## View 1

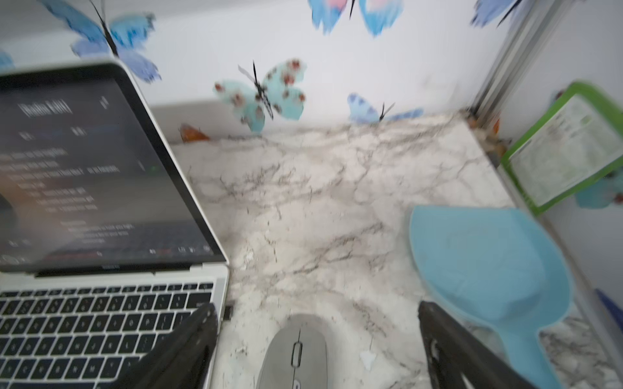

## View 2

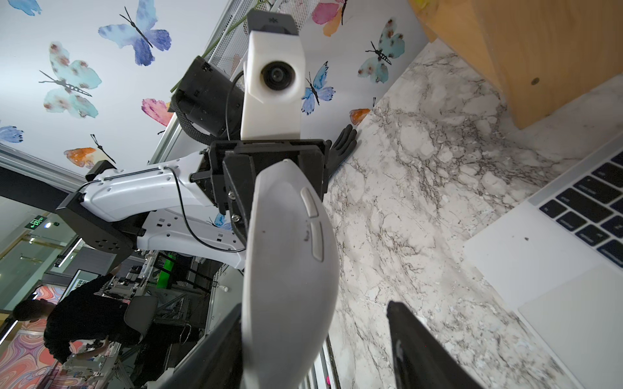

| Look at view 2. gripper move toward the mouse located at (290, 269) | 1.3 cm to the left, 2.8 cm up, 0.1 cm back |
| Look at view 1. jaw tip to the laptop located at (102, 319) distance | 29.2 cm |
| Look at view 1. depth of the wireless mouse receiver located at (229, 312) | 23.4 cm |
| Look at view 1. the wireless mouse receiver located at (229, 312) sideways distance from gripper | 9.7 cm to the left |
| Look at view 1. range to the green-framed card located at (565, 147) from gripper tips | 38.1 cm |
